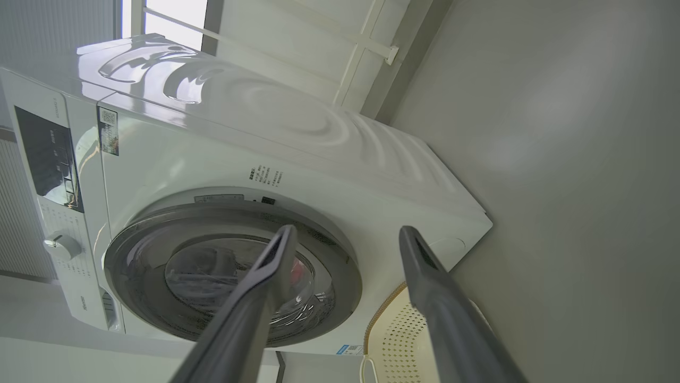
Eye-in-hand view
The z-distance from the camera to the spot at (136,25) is 105 cm.
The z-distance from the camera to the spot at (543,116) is 53 cm.
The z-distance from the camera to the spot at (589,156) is 43 cm.
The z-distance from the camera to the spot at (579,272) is 41 cm.
